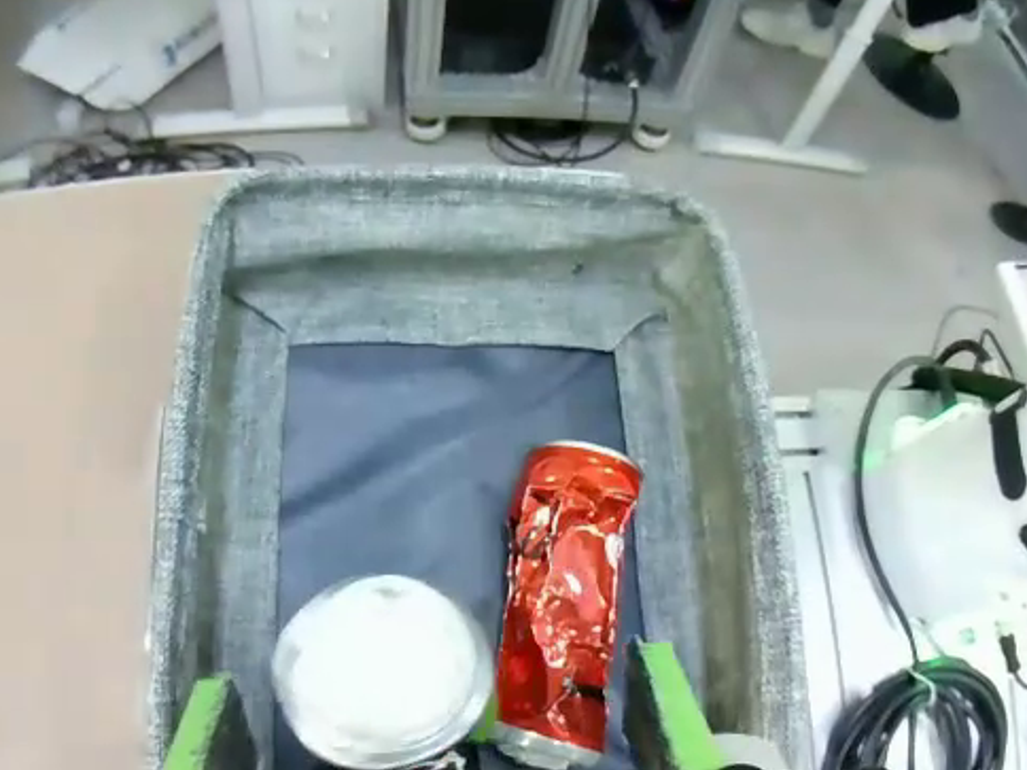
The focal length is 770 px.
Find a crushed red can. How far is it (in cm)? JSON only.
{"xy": [578, 488], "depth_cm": 29.6}
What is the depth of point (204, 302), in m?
0.288
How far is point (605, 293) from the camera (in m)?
0.357
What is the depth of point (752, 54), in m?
1.652
